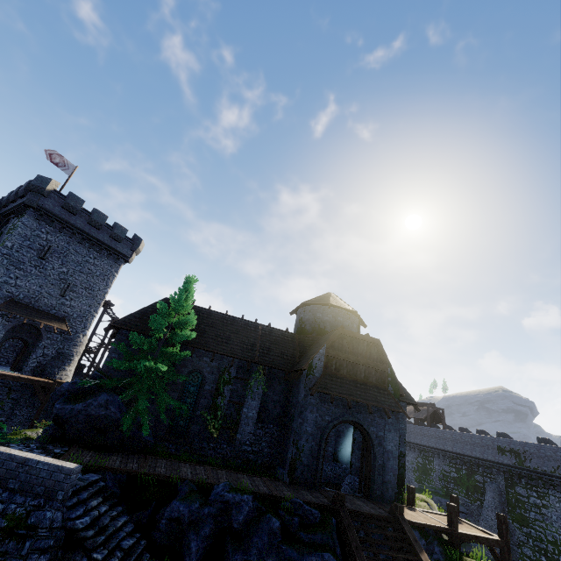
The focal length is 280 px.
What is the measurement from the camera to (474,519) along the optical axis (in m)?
32.9

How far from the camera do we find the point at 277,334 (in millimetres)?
21750

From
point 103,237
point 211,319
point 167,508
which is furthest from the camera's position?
point 103,237

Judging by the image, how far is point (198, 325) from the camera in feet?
64.9

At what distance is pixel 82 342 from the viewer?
2931 centimetres

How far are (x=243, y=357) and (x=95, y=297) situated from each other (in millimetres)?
21417

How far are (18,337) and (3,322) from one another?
2122 mm

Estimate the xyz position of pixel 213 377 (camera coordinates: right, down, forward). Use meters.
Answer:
(-4.39, 6.34, 18.36)

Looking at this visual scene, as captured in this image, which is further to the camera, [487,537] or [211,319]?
[211,319]

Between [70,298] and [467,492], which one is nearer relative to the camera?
[70,298]

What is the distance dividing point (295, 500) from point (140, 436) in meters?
7.88

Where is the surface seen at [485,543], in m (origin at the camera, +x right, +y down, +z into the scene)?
(9.88, 12.71, 13.54)

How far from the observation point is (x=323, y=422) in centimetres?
1619

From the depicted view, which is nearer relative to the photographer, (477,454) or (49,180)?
(49,180)

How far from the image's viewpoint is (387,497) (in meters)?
15.6

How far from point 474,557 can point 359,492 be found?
17.8 ft

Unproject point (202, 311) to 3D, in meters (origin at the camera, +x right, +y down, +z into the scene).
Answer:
(-5.87, 2.33, 20.98)

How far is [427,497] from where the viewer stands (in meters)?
19.1

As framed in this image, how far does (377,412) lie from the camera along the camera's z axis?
17.2 m

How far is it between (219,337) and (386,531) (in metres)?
13.5

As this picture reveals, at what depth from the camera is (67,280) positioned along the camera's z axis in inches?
1121

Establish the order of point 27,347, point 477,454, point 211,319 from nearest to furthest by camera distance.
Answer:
point 211,319 < point 27,347 < point 477,454

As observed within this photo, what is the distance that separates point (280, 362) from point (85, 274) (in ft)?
78.7
